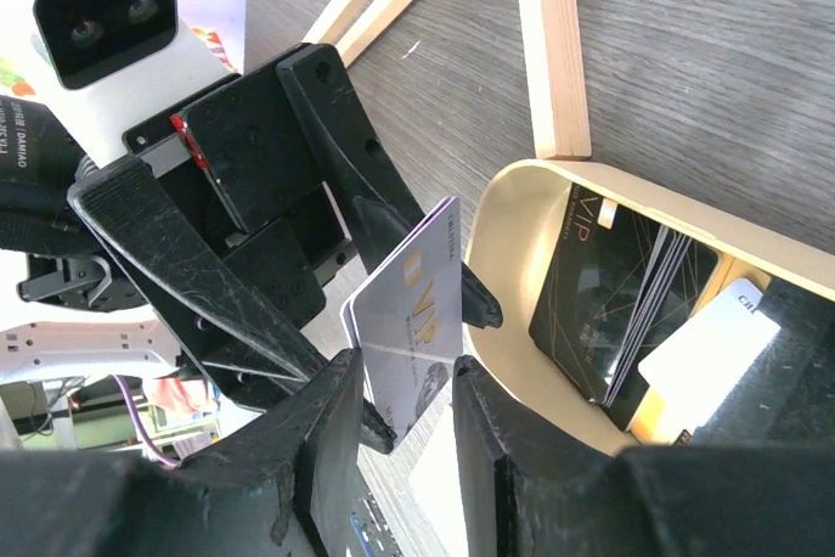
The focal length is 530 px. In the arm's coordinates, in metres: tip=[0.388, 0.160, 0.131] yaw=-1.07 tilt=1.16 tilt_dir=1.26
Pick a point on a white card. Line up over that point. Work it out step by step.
White card: pixel (693, 370)
Going straight down, the gripper lands at: (631, 324)
Error right in the picture ~ 0.027 m
Error up in the picture ~ -0.011 m
Picture right, in the arm's axes = (cos(yaw), sin(yaw)) = (cos(-1.07), sin(-1.07)) = (0.480, -0.877)
Picture up, in the arm's axes = (-sin(yaw), cos(yaw)) = (0.877, 0.480)
Move = error right * picture right + error up * picture up = 0.027 * (0.480, -0.877) + (-0.011) * (0.877, 0.480) = (0.003, -0.029) m
Goal = tip + move = (0.388, 0.160) + (0.003, -0.029) = (0.391, 0.131) m
Distance to move = sqrt(0.003**2 + (-0.029)**2) = 0.029 m
Lined up to begin with (within 0.02 m)? 0.029 >= 0.02, so no
